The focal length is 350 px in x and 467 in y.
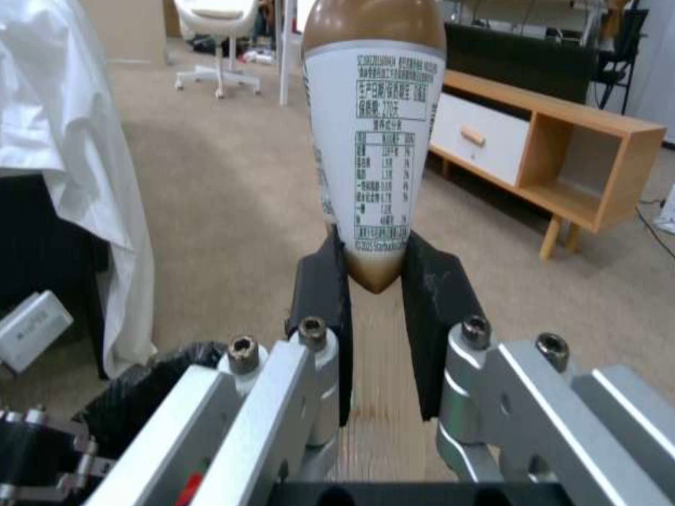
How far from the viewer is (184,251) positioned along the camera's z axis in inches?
42.76

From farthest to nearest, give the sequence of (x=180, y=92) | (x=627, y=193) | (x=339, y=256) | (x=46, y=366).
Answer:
(x=180, y=92) → (x=627, y=193) → (x=46, y=366) → (x=339, y=256)

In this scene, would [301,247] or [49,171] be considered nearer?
[49,171]

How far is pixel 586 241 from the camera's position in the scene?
146.2 cm

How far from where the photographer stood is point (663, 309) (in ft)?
3.721

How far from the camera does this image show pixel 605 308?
110.8 cm

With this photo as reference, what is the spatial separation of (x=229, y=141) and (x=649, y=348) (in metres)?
1.866

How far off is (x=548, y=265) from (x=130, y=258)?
1.314 metres

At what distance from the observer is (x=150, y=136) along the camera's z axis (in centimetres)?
186.5

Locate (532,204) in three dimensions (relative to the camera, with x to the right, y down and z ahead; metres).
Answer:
(0.942, -0.175, 1.686)

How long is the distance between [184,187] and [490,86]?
133.3 cm

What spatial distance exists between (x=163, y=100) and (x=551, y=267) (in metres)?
2.476

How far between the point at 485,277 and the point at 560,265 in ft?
1.146

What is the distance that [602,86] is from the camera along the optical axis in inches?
114.35

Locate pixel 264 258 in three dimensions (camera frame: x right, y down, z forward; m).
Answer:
(-0.228, 0.012, 1.107)

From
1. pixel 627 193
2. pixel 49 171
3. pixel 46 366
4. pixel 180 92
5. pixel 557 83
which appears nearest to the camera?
pixel 49 171

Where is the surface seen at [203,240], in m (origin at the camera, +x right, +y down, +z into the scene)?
(-0.436, -0.030, 1.147)

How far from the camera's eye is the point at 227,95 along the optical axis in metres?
2.731

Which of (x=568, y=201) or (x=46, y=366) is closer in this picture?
(x=46, y=366)

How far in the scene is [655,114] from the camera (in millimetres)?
3099

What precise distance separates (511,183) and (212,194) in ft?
3.871

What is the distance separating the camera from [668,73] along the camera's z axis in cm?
300.7
